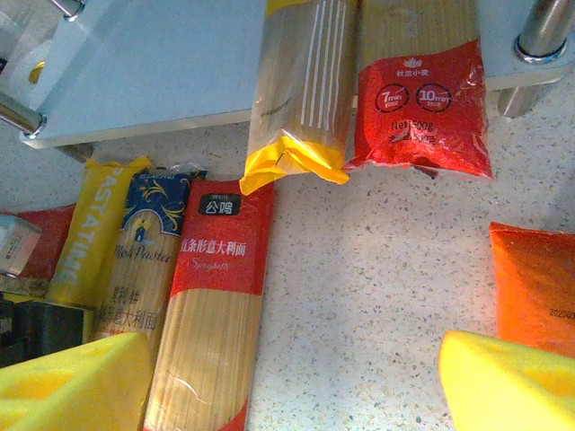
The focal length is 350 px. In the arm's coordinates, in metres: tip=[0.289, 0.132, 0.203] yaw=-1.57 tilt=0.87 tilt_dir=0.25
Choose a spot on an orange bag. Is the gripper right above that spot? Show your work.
Orange bag: at (539, 287)
Spot straight below the gripper: (365, 354)
Error right in the picture ≈ 0.111 m
Error up in the picture ≈ 0.036 m
Picture right, in the arm's axes = (cos(yaw), sin(yaw)) = (cos(-1.57), sin(-1.57)) = (0.001, -1.000)
Picture up, in the arm's axes = (-sin(yaw), cos(yaw)) = (1.000, 0.001)
Move = error right × picture right + error up × picture up = 0.111 × (0.001, -1.000) + 0.036 × (1.000, 0.001) = (0.036, -0.111) m
Goal = tip + move = (0.289, 0.132) + (0.036, -0.111) = (0.325, 0.021) m
Distance to move = √(0.036² + (-0.111)²) = 0.117 m
Lined up (within 0.02 m)? 0.117 ≥ 0.02, so no
